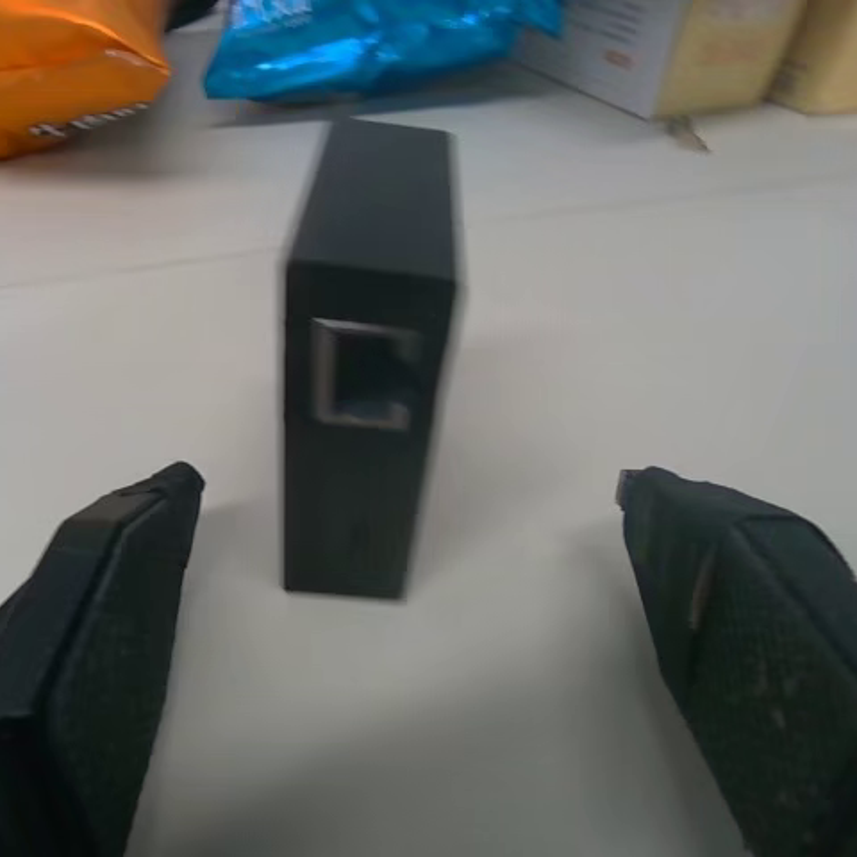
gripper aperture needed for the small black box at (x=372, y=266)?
1.8 centimetres
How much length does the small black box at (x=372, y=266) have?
7.0 centimetres
